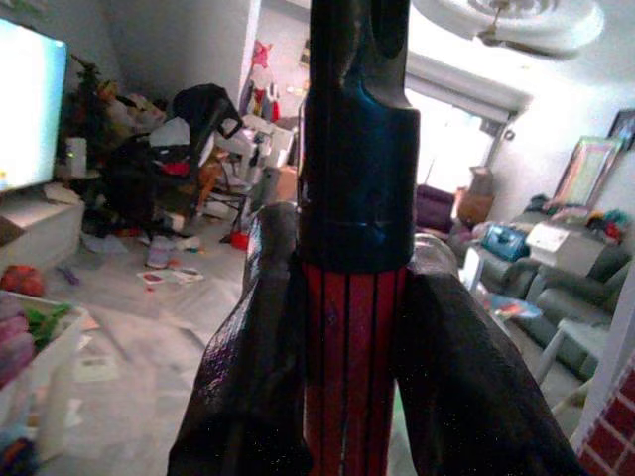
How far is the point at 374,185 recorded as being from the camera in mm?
68

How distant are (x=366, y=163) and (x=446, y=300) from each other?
0.094 ft

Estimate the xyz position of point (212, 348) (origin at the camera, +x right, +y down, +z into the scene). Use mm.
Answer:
(-19, 19, 70)

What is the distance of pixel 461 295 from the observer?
79 mm

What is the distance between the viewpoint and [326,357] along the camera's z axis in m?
0.079

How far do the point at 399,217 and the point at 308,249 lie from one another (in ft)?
0.058

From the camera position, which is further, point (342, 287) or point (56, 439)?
point (56, 439)

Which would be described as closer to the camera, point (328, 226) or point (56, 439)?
point (328, 226)

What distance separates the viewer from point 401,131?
2.68 inches

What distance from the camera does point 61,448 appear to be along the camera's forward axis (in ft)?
3.462

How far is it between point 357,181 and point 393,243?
13 mm

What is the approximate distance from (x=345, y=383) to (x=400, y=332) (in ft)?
0.049

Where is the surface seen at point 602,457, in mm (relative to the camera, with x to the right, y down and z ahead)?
(435, 340, 625)

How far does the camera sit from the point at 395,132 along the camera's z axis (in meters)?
0.067

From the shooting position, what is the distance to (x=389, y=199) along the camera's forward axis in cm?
6.9

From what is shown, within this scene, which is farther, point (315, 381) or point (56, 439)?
point (56, 439)

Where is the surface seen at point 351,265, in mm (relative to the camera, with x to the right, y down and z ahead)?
(5, 5, 72)

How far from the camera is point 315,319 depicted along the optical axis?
7.6 cm

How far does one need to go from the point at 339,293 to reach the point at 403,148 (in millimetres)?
28

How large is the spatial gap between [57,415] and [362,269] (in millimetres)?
1225

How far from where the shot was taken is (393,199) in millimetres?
69
